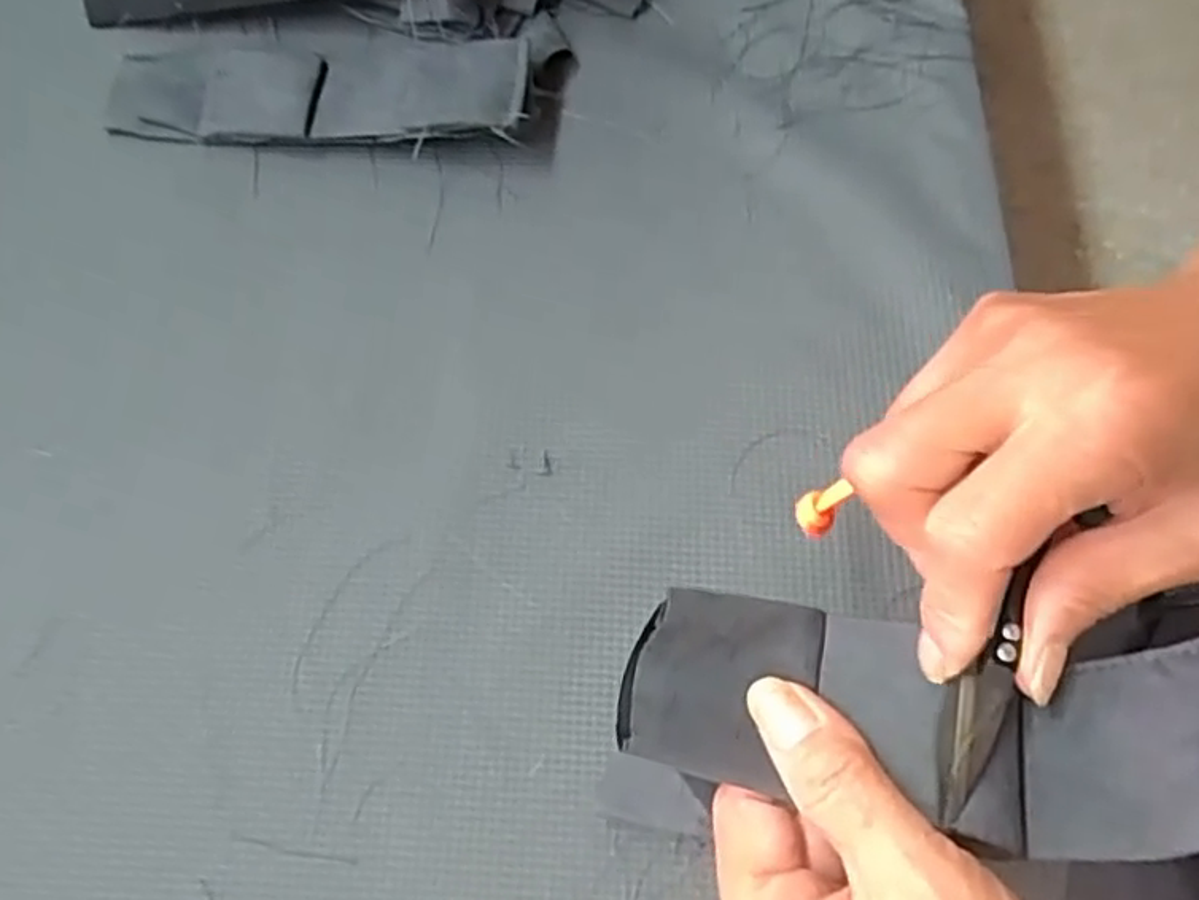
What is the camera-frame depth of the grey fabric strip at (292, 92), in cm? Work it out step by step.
Opposite edges: (108, 97), (528, 89)
True span across the view ≈ 19.0 cm
Span in pixels = sqrt((528 - 108)^2 + (97 - 89)^2) = 420 px
Focal length ≈ 930 px
Depth = focal length * true span / span in pixels = 930 * 19.0 / 420 = 42.1 cm
